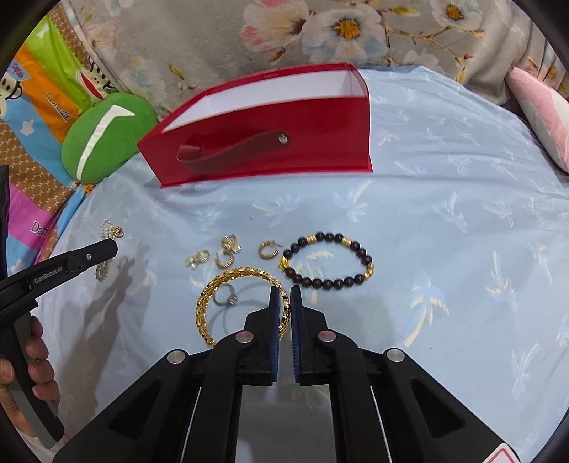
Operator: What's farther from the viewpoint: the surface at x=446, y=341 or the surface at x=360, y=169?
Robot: the surface at x=360, y=169
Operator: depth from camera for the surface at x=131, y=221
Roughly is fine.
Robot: 29 cm
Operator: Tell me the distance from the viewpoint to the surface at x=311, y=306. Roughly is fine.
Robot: 16 cm
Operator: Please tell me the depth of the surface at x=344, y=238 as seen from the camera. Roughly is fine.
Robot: 18 cm
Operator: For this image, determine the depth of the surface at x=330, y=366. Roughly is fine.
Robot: 6 cm
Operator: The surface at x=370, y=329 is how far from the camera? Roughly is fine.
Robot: 13 cm
